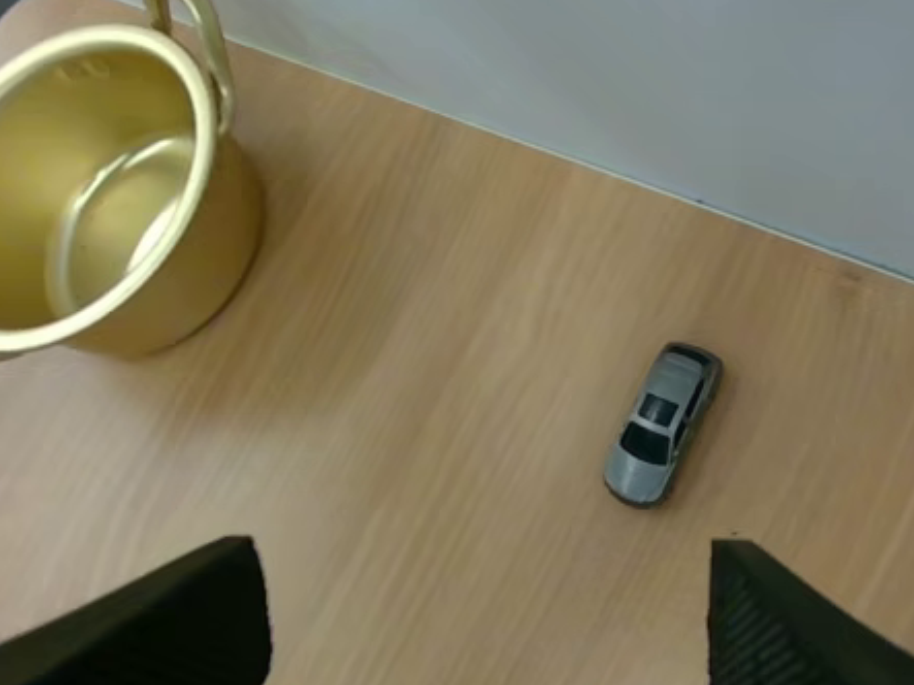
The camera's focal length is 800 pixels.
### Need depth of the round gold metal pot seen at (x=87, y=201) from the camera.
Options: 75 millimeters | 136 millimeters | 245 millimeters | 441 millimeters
441 millimeters

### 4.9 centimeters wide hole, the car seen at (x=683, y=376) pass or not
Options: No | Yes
Yes

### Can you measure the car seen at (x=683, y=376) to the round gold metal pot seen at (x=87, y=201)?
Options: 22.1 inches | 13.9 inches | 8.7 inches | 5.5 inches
13.9 inches

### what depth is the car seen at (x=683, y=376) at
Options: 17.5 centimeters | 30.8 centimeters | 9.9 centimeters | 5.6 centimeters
30.8 centimeters

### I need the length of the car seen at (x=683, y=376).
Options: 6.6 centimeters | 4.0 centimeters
6.6 centimeters

